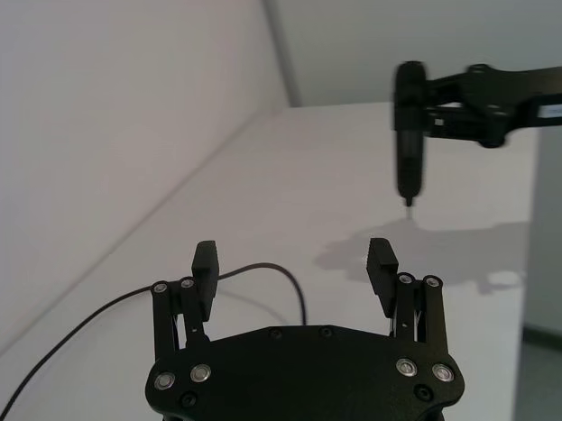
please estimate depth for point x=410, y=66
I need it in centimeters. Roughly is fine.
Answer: roughly 27 cm
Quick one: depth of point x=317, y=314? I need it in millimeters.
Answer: roughly 334 mm
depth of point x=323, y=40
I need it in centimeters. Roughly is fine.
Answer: roughly 72 cm
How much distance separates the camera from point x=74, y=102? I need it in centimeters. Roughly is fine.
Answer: roughly 44 cm
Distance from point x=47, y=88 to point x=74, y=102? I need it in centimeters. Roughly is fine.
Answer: roughly 3 cm
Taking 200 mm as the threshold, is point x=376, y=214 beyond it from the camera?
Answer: yes
